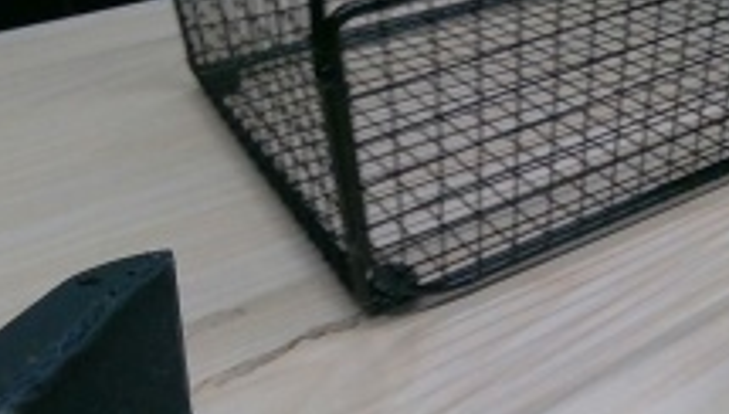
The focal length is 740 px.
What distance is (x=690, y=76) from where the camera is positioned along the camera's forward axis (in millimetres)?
335

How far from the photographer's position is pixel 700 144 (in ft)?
0.930

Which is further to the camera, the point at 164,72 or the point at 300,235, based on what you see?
the point at 164,72

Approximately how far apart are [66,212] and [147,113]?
3.08 inches

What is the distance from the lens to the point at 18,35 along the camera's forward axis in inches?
17.98

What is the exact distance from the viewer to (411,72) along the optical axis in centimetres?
37.2

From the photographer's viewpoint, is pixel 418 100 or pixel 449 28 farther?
pixel 449 28

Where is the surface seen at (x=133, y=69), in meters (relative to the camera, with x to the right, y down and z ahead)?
(-0.117, -0.071, 0.401)

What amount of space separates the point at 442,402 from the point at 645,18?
0.955ft

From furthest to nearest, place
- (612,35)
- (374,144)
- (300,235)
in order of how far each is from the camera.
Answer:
1. (612,35)
2. (374,144)
3. (300,235)

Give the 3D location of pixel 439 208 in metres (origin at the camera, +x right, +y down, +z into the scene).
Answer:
(0.027, 0.001, 0.264)

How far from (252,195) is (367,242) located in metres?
0.100

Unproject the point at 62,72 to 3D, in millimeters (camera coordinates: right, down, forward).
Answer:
(-154, -69, 405)

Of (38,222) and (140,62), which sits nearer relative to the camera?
(38,222)

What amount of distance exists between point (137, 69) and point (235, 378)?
235 mm

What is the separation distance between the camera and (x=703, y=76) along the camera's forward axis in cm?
33.3

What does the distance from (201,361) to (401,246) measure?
0.241 feet

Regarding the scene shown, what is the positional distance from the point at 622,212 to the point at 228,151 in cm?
16.6

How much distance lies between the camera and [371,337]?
0.221 metres

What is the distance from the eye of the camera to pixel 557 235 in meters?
0.242

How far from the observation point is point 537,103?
12.79 inches

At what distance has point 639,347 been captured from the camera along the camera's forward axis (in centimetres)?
20.4

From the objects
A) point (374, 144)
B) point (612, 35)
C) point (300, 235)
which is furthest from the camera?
point (612, 35)
